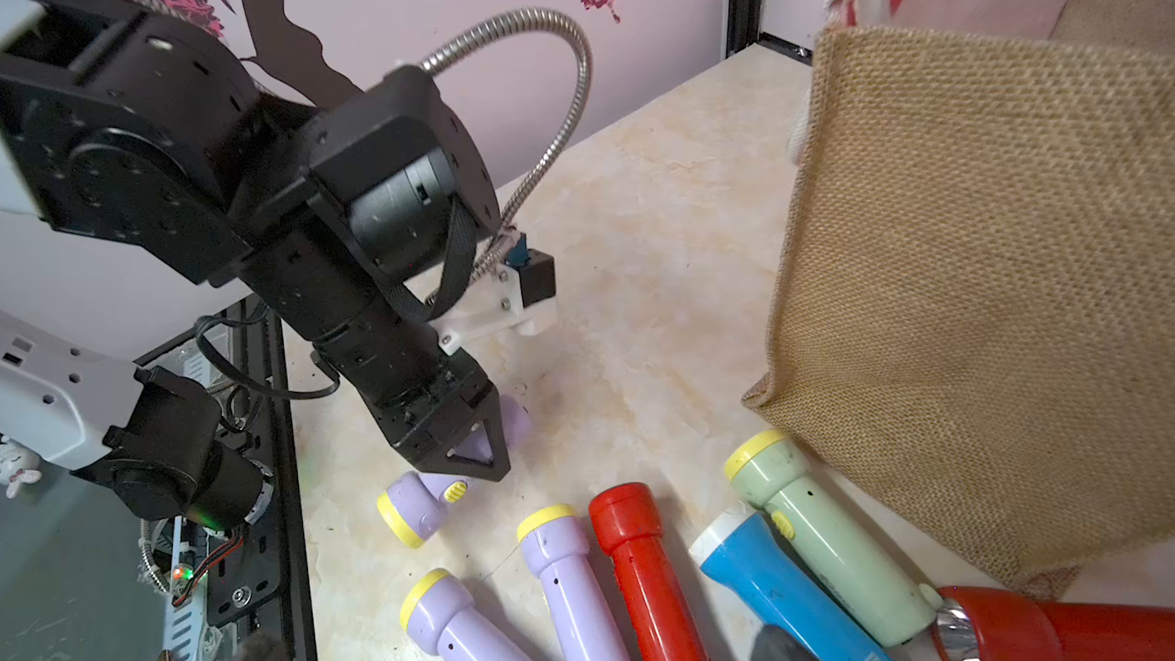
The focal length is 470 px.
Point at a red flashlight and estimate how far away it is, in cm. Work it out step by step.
Position in the image: (653, 598)
Edge pixels: (627, 610), (681, 590)
Span in pixels = √((681 − 627)² + (610 − 590)²) = 58 px
Real span ≈ 3.4 cm
Distance from the camera = focal length × real span ÷ span in pixels = 470 × 3.4 ÷ 58 = 27.6 cm
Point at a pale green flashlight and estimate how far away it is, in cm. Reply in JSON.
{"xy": [833, 549], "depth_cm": 27.0}
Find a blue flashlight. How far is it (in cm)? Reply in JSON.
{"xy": [805, 612], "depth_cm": 25.8}
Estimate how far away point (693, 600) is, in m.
0.31
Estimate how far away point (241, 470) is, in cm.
41.5
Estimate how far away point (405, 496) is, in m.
0.33
